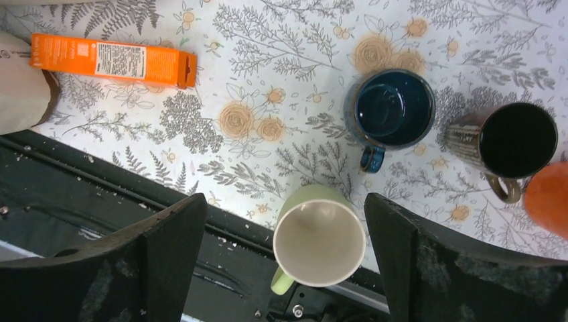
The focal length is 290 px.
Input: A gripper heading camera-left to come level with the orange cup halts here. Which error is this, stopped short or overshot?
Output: Overshot.
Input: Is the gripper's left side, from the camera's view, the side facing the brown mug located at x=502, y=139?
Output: No.
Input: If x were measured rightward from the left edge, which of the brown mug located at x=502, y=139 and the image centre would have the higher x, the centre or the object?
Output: The object.
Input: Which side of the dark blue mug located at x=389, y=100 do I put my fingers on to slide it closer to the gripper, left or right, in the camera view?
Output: Right.
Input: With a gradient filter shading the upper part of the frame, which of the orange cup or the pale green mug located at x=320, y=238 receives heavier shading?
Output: The orange cup.
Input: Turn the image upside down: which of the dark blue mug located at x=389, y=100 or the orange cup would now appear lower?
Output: The dark blue mug.
